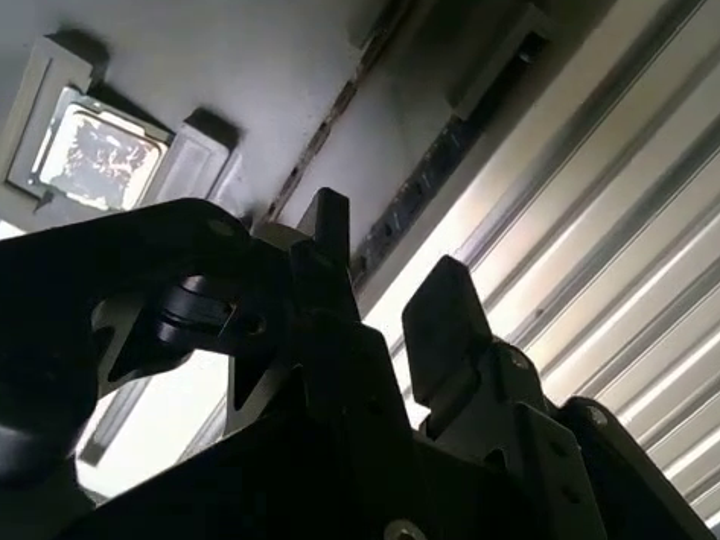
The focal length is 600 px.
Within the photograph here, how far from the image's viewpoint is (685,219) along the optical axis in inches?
8.40

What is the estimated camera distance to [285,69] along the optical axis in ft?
0.615

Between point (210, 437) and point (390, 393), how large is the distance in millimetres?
206

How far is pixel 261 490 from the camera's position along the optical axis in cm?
7.0

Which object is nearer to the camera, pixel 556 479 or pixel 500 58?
pixel 556 479

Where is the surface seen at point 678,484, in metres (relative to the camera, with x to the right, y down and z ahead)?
(0.145, 0.098, 0.271)

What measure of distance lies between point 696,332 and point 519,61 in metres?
0.139

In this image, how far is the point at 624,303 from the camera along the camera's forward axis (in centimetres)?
23.0

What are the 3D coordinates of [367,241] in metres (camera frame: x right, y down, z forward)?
(0.003, -0.010, 0.210)

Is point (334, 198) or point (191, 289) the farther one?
point (334, 198)

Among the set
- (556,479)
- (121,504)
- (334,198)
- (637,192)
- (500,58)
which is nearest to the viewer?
(121,504)

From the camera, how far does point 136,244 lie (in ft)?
0.309

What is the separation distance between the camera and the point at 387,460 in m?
0.073

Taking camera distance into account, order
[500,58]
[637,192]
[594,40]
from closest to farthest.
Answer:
1. [500,58]
2. [594,40]
3. [637,192]

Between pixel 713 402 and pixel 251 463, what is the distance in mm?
241

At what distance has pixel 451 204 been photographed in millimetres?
212

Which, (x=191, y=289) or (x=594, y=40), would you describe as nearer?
(x=191, y=289)

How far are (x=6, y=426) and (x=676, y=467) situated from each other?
0.281 metres

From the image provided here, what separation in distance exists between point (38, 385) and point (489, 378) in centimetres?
7.5

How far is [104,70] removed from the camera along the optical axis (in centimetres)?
19.0

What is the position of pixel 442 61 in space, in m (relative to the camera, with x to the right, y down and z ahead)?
(0.025, -0.064, 0.185)

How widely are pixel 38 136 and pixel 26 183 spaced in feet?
0.061

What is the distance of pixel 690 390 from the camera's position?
0.247 metres
